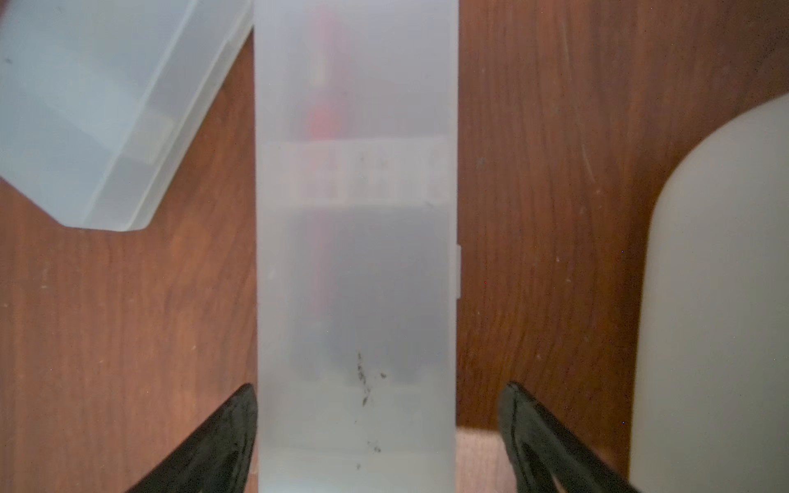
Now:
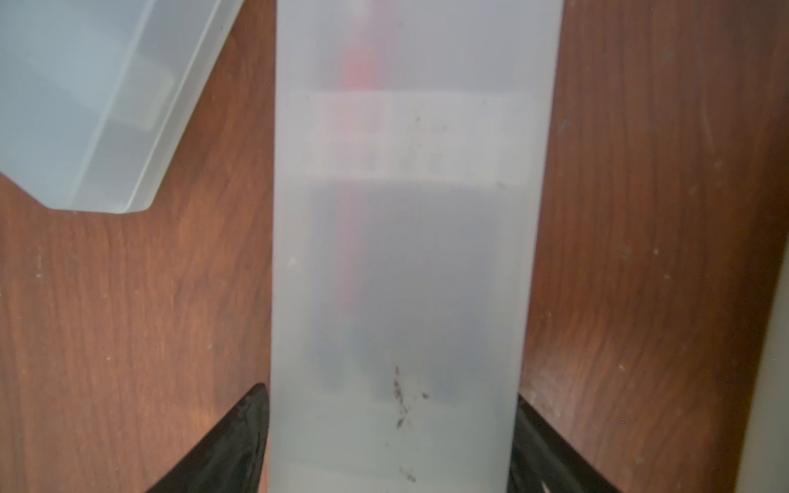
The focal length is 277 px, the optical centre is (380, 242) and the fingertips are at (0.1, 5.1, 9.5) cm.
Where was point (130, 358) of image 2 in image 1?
[121, 361]
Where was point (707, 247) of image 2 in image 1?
[596, 256]
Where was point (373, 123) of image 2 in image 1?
[333, 162]
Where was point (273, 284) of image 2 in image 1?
[257, 293]
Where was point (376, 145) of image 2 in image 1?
[336, 179]
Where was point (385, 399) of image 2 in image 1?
[352, 383]
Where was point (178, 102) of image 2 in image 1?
[176, 141]
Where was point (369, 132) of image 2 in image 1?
[330, 170]
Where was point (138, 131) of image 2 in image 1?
[142, 165]
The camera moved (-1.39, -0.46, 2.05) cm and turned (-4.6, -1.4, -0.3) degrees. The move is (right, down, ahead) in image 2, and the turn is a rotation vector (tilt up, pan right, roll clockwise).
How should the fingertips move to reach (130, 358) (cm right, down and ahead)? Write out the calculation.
In image 1: (121, 361)
Lens distortion: small
Without the rotation = (121, 361) rotated by (4.6, 1.4, 0.3) degrees = (140, 332)
Shift in y = 332 − 358 = -26 px
Pixels from centre = 332 − 242 = 90 px
Depth = (focal length × move down − pixels from centre × move ahead) / shift = (277 × (-0.46) − 90 × 2.05) / (-26) = (-127.42 − 184.5) / (-26) = -311.92 / (-26) = 12.0 cm
Right of the camera ≈ -10.9 cm
Down from the camera ≈ 4.7 cm
From the fingertips = (right, down, depth) − fingertips = (-10.9, 4.7, 12.0) − (0.1, 5.1, 9.5) = (-11.0, -0.4, 2.5) cm
Between the fingers? no
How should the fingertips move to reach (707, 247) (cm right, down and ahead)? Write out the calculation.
In image 1: (596, 256)
Lens distortion: small
Without the rotation = (596, 256) rotated by (4.6, 1.4, 0.3) degrees = (607, 235)
Shift in x = 607 − 707 = -100 px
Pixels from centre = 607 − 380 = 227 px
Depth = (focal length × move right − pixels from centre × move ahead) / shift = (277 × (-1.39) − 227 × 2.05) / (-100) = (-385.03 − 465.35) / (-100) = -850.38 / (-100) = 8.5 cm
Right of the camera = (x − centre x) × depth / focal length = (707 − 380) × 8.5 / 277 = 10.0 cm
Down from the camera = (y − centre y) × depth / focal length = (247 − 242) × 8.5 / 277 = 0.2 cm
From the fingertips = (right, down, depth) − fingertips = (10.0, 0.2, 8.5) − (0.1, 5.1, 9.5) = (9.9, -4.9, -1.0) cm
Between the fingers? no
